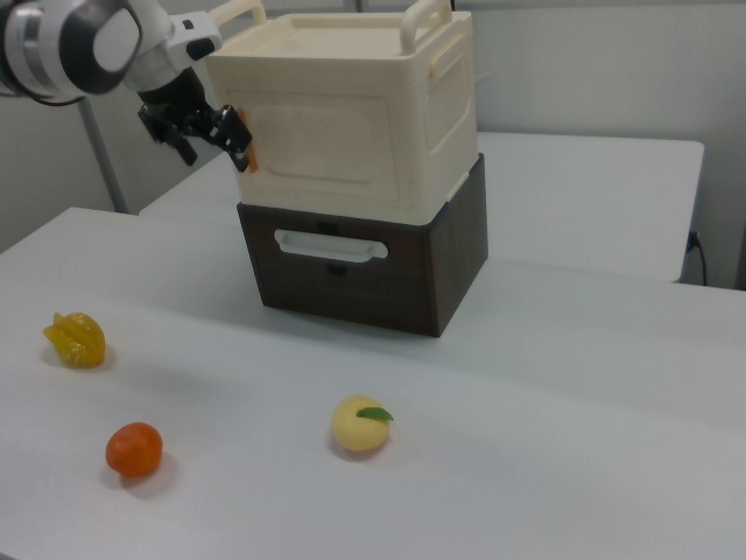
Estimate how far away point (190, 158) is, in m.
1.016
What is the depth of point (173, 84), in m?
0.863
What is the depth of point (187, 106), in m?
0.883
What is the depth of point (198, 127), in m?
0.923
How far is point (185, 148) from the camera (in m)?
1.004
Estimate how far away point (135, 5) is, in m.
0.770
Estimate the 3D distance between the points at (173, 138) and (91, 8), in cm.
25.9
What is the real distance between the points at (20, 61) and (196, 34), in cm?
20.0
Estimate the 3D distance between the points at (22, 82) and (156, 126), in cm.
23.5
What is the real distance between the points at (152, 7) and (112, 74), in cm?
11.0
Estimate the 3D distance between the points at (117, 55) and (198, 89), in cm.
16.3
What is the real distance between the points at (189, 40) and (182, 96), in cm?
7.1
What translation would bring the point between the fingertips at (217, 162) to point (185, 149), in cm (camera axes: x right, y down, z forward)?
-4.4, -1.8, -0.1
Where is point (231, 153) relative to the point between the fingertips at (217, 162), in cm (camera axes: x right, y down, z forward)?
3.1, -0.3, -5.6
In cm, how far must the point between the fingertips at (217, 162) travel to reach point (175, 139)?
6.9
